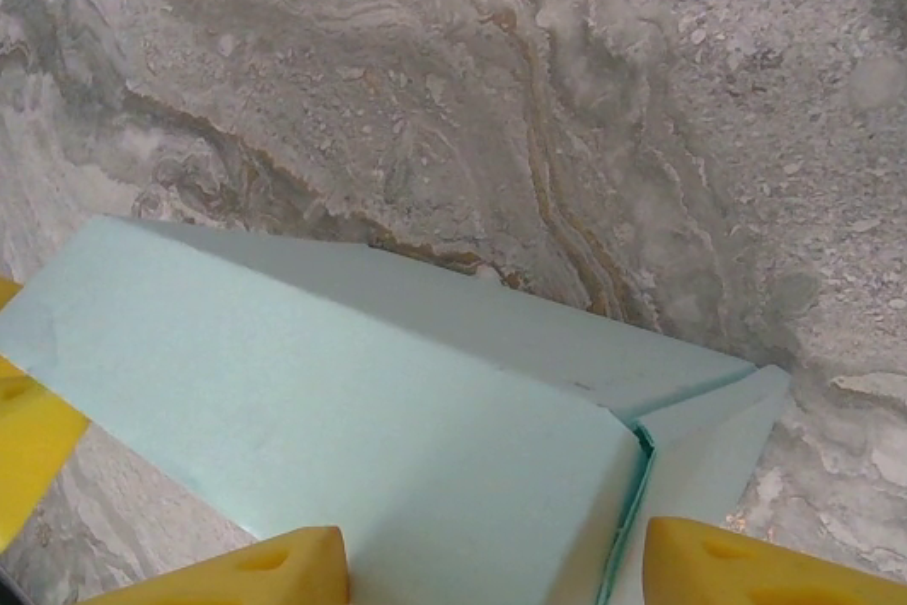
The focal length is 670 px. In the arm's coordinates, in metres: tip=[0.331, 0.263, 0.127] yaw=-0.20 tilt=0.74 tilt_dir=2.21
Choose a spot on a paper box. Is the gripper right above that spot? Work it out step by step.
Paper box: at (490, 433)
Where the gripper would land: (497, 554)
Gap right in the image ~ -0.002 m
Gap up in the image ~ 0.016 m
Image right, in the arm's axes = (cos(yaw), sin(yaw)) = (cos(-0.20), sin(-0.20)) = (0.980, -0.199)
Image up, in the arm's axes = (-sin(yaw), cos(yaw)) = (0.199, 0.980)
Move = gap right * image right + gap up * image up = -0.002 * (0.980, -0.199) + 0.016 * (0.199, 0.980) = (0.001, 0.016) m
Target = tip + move = (0.331, 0.263) + (0.001, 0.016) = (0.332, 0.279) m
Distance to move = sqrt(0.001**2 + 0.016**2) = 0.016 m
Lined up (within 0.02 m)? 0.016 < 0.02, so yes
